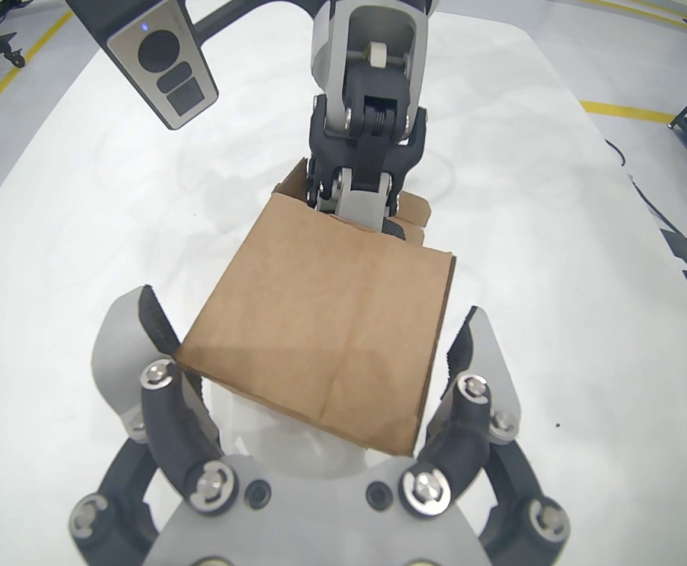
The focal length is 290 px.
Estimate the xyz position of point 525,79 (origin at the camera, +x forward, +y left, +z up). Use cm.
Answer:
(36.5, -22.9, 25.7)

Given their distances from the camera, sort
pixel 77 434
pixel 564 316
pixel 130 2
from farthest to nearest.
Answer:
pixel 564 316 > pixel 77 434 > pixel 130 2

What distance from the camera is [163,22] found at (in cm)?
9.8

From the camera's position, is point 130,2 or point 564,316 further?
point 564,316

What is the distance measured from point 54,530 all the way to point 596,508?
286 mm

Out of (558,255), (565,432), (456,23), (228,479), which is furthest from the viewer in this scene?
(456,23)

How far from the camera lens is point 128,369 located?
73 millimetres

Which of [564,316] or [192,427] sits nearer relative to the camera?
[192,427]

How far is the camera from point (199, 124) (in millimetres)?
260

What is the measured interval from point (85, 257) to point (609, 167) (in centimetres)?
48.4

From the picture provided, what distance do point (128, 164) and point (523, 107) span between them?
1.362 ft

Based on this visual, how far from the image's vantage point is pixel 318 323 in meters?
0.099

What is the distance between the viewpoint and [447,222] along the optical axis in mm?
234

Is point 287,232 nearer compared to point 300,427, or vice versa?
point 287,232

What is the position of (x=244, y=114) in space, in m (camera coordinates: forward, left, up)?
(0.272, 0.096, 0.165)

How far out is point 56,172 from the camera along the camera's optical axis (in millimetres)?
217

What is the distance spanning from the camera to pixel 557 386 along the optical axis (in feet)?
0.586

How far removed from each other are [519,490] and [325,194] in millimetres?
128

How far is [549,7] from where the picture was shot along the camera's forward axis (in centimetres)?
204.8

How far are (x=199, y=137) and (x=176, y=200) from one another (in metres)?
0.077

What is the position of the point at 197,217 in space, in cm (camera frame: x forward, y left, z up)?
(21.0, 11.2, 5.1)

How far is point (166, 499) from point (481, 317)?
17.1 cm

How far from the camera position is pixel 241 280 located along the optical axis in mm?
104
